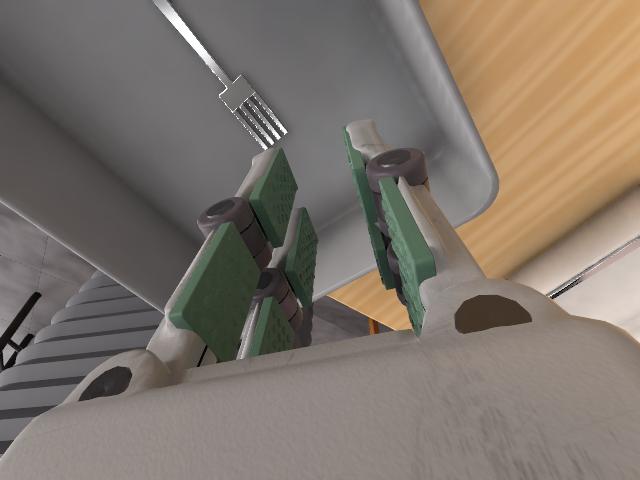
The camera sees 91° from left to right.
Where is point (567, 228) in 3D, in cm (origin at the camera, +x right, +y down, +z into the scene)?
(22.7, -1.1, 28.8)

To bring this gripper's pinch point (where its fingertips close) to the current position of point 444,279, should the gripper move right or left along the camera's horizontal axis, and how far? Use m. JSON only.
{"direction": "right", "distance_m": 0.017}

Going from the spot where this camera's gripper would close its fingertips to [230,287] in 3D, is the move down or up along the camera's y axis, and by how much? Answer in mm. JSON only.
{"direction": "down", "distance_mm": 25}

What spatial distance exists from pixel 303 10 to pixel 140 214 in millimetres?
196

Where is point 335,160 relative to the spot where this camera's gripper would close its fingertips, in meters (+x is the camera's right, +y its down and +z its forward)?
(0.009, -0.051, 0.124)

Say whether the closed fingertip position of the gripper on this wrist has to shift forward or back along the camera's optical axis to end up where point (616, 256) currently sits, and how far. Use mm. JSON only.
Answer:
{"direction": "forward", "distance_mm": 166}

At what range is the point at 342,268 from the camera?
224 millimetres

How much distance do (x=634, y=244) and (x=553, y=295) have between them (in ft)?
0.262

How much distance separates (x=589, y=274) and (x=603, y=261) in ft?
0.056

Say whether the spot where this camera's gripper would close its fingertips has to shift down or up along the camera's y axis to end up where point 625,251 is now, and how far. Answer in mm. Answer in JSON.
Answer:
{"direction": "down", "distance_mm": 24}

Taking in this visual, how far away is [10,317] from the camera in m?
1.516

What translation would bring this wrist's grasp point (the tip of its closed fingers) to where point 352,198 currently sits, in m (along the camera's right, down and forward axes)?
(0.024, -0.023, 0.143)

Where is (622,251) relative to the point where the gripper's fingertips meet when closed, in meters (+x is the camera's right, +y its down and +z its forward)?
(0.277, 0.024, 0.163)

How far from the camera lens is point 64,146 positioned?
233 millimetres

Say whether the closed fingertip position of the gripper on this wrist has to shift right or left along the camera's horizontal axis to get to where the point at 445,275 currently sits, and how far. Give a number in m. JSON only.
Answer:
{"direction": "right", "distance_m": 0.017}

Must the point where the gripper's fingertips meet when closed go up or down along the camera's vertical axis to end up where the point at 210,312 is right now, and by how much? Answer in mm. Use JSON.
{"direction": "down", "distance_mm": 29}

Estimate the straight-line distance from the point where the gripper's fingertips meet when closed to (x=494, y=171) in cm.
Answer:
9.9

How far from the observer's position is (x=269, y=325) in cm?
9.5

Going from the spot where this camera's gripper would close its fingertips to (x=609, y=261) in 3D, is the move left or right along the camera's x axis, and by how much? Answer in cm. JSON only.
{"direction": "right", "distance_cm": 27.1}

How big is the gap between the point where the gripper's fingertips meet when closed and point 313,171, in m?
0.137
